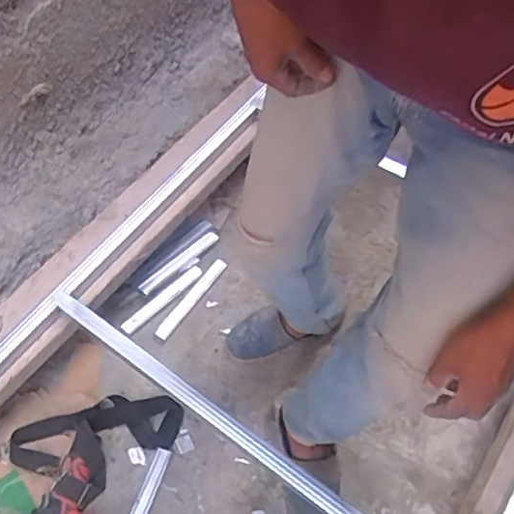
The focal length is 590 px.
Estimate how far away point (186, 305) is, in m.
1.254
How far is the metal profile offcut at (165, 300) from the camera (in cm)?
125.5
